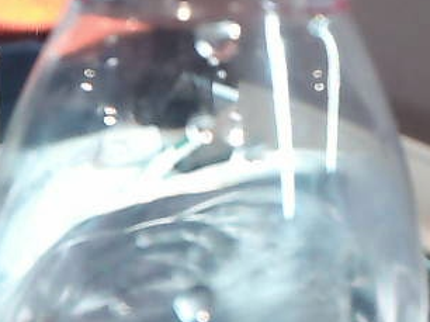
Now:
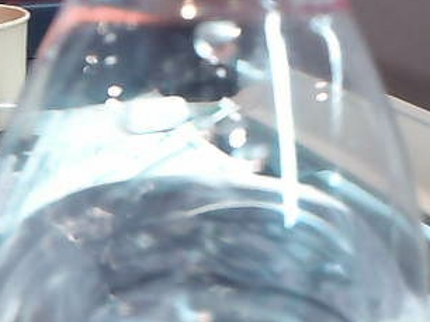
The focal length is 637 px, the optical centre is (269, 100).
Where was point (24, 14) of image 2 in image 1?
out of view
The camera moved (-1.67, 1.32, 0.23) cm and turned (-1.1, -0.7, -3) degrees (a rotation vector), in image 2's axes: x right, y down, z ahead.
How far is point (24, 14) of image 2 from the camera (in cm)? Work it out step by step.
Same point in image 1: out of view, so can't triangulate
Depth by eye ≈ 50.7 cm
